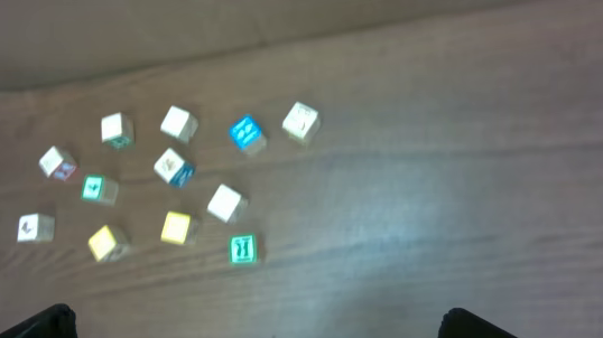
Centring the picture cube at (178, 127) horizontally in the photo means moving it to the right.
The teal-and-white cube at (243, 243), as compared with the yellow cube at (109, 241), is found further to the right in the image.
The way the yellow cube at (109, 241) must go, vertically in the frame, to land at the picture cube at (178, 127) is up.
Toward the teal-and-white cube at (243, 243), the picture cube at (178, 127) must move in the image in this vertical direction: down.
